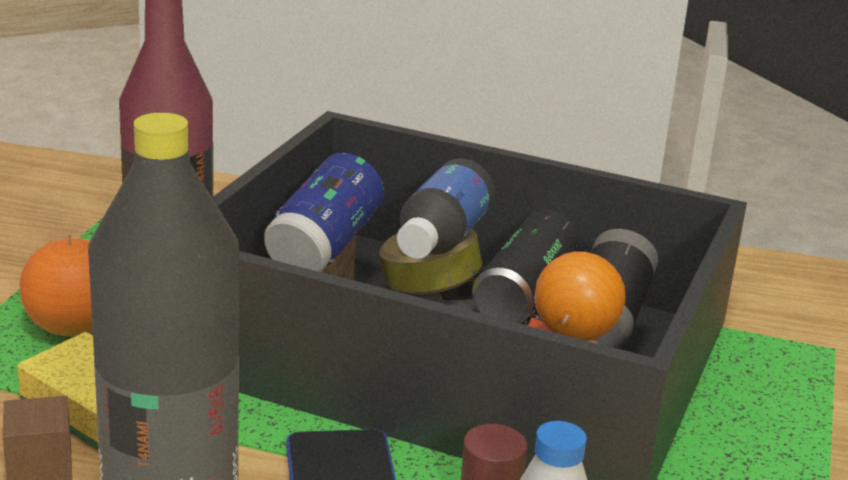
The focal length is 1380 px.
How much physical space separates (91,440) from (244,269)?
0.17 metres

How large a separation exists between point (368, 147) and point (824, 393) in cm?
46.5

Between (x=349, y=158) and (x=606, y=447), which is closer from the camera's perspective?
(x=606, y=447)

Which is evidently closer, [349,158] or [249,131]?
[349,158]

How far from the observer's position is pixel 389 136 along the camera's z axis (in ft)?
4.21

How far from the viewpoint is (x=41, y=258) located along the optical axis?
3.673 feet

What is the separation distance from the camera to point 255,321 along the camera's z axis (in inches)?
41.62

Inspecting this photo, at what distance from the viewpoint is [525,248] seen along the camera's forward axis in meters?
1.16

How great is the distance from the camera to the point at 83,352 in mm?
1067

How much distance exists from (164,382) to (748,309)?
25.36 inches

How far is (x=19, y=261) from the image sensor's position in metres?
1.26

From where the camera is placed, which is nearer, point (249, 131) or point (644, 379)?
point (644, 379)

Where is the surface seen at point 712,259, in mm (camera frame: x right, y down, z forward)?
(227, 15, 1088)

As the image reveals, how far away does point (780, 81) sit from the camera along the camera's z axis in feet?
13.05

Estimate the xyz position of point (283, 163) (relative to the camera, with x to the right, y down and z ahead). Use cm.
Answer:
(-12.4, -6.7, 121.6)

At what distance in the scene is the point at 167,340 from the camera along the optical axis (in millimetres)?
799

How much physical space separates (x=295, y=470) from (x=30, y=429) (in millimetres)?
188
